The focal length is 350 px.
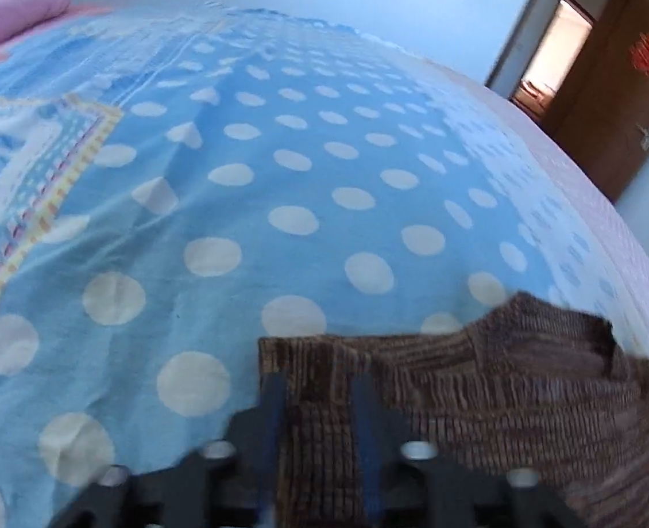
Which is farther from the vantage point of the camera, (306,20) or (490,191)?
(306,20)

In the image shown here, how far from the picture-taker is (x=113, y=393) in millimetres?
112

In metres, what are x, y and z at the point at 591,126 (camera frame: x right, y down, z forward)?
(1.870, -1.015, 1.811)

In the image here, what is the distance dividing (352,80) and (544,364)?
0.441 metres

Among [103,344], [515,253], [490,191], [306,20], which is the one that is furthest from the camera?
[306,20]

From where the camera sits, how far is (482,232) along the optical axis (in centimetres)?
26.6

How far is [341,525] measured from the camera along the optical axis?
3.66 inches

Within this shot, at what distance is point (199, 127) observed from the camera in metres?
0.254

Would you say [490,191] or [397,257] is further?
[490,191]

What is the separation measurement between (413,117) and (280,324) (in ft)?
1.185

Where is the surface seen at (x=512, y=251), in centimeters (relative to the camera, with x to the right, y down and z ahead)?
(15.5, -1.3, 26.3)

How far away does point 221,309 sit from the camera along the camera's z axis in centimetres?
15.7

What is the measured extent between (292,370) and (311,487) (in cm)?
4.4

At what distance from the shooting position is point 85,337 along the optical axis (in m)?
0.122

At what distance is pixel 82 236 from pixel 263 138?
167 millimetres

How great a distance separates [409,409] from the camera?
134 mm

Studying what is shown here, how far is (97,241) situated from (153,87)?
209 mm

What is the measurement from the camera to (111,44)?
1.191 feet

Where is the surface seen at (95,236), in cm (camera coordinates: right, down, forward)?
(-11.9, -1.7, 15.6)

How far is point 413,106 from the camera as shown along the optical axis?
0.452 metres

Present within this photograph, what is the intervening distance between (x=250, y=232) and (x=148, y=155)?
0.319 feet

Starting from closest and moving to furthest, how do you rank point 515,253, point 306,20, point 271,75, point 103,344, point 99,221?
point 103,344 < point 99,221 < point 515,253 < point 271,75 < point 306,20

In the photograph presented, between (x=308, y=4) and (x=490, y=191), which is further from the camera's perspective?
(x=308, y=4)
